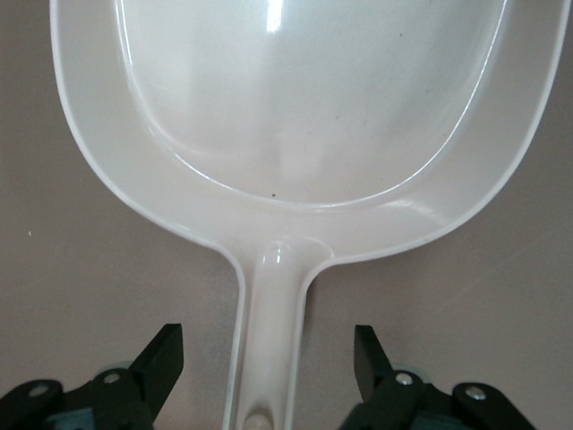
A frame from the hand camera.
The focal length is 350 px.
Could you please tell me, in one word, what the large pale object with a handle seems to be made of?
Plastic
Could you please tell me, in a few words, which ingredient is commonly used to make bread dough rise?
Yeast, most commonly
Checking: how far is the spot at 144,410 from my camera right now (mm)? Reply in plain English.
The camera is separated from the spot at 144,410 by 86 mm.
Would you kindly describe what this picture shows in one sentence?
A glossy off-white object with a wide, rounded pan and a handle, possibly a dustpan, lies on a plain greyish-beige surface, with two black gripper fingers at the bottom of the view.
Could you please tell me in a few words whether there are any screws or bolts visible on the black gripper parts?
Yes, there are several.
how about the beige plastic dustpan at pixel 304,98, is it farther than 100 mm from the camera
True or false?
true
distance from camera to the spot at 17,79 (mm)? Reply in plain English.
The estimated depth of the spot at 17,79 from the camera is 200 mm.
